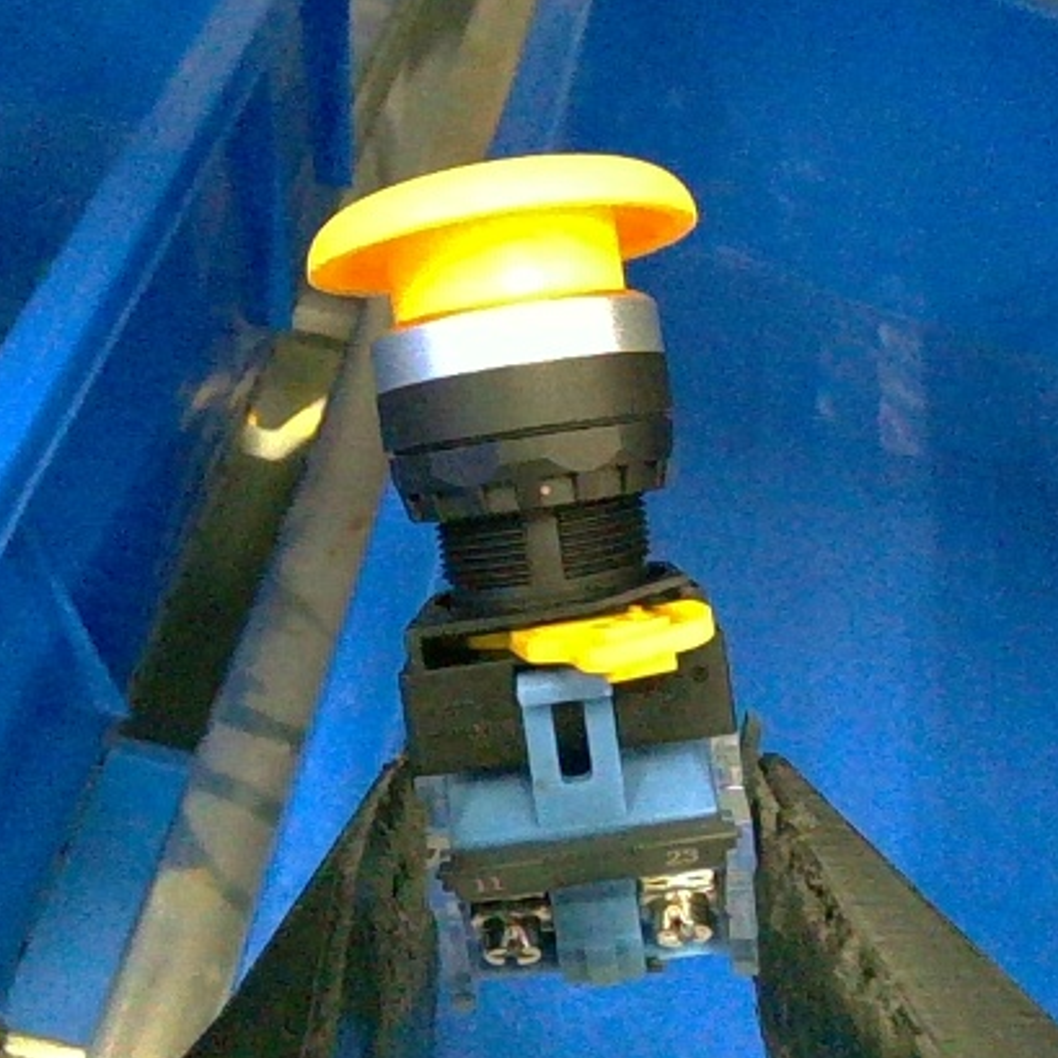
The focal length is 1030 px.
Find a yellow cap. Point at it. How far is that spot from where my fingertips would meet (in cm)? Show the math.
Where the fingertips would meet: at (583, 792), depth ≈ 10.0 cm
Yellow cap: at (534, 226), depth ≈ 8.8 cm
Ahead = object depth − fingertip depth = 8.8 − 10.0 = -1.2 cm
Right of the fingertips ≈ -0.5 cm
Down from the fingertips ≈ -5.1 cm
Total distance = √(ahead² + right² + down²) = √((-1.2)² + (-0.5)² + (-5.1)²) = 5.3 cm
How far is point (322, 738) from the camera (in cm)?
20.6
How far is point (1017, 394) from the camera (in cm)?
54.4
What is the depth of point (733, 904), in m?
0.09
